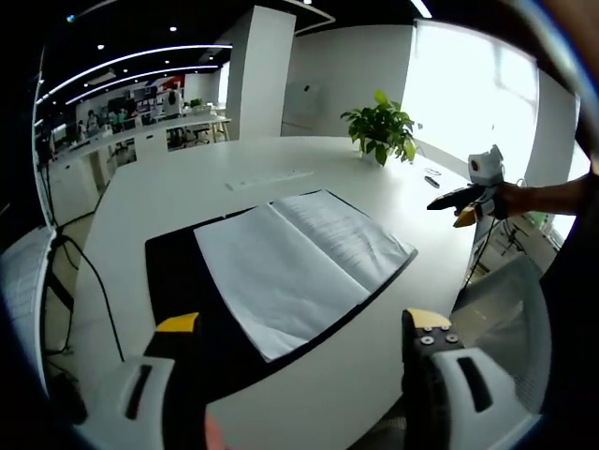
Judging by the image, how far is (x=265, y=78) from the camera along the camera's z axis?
2260 mm

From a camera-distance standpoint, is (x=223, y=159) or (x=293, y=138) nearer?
(x=223, y=159)

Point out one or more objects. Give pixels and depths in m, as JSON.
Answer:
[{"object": "potted plant", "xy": [379, 131], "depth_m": 0.789}, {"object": "folder", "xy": [174, 271], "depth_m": 0.272}]

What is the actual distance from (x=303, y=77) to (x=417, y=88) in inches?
80.79

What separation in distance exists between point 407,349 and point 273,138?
1.222 m

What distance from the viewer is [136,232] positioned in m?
0.325

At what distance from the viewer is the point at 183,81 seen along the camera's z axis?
183.20 inches

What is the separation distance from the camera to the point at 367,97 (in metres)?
2.283

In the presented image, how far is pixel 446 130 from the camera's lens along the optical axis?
5.527 ft

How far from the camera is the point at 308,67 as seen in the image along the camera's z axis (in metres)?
2.712

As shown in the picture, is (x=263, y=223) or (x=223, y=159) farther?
(x=223, y=159)

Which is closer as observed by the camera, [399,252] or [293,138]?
[399,252]

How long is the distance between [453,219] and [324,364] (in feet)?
2.170

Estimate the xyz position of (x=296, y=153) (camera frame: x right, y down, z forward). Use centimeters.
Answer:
(-2.8, -33.7, 88.9)

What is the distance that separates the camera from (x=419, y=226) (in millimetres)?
482

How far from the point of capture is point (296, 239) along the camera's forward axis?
36.5 centimetres

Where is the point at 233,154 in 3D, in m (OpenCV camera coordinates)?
(-0.300, -0.308, 0.788)

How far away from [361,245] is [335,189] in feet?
0.865
